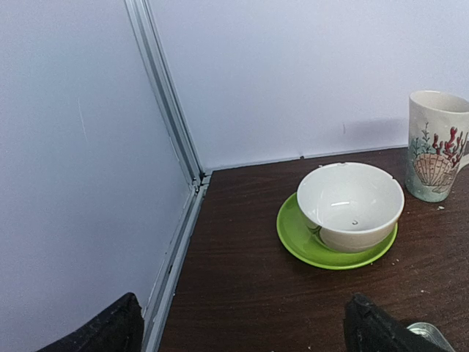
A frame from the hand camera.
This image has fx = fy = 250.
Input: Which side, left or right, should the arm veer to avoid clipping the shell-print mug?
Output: left
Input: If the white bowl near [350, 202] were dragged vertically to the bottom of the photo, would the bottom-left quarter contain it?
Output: no
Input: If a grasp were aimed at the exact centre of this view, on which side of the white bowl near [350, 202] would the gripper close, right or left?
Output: left
